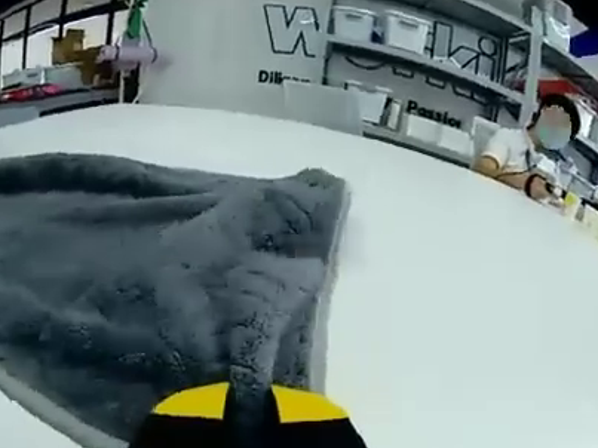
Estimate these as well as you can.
Distance (the spot at pixel 349,20, the spot at pixel 260,333) (centimetres): 218.0
est. distance the spot at pixel 100,356 to the spot at pixel 417,190 (centimetres): 51.6
the spot at pixel 398,226 vs the spot at pixel 60,177 farther: spot at pixel 398,226
proximity winner the spot at pixel 260,333 vs the spot at pixel 417,190: spot at pixel 260,333
distance the spot at pixel 60,177 to the spot at pixel 398,226 (centimetres): 36.5
distance camera to the spot at pixel 100,356 (centimetres): 10.5
the spot at pixel 138,46 depth (from camera) (centimetres): 192.1
lens-to-spot at pixel 349,20 distance (centimetres): 175.1
